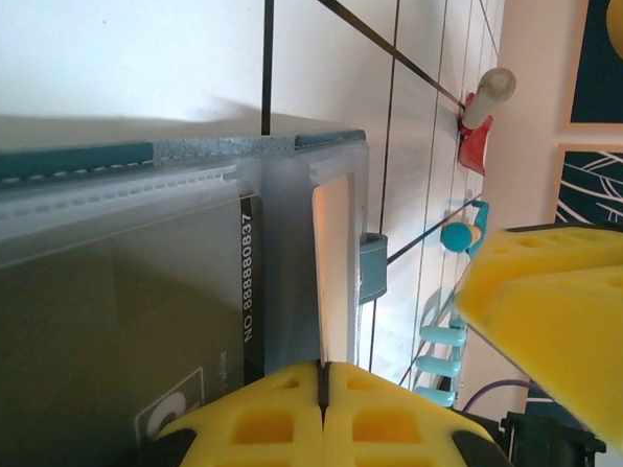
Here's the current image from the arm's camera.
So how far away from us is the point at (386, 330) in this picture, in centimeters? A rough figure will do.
23
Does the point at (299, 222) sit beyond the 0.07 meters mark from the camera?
Yes.
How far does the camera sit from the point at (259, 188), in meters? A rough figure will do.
0.09
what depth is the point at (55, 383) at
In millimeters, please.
52
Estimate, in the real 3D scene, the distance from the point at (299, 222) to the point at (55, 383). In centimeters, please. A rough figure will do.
5
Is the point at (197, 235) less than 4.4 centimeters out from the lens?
No.
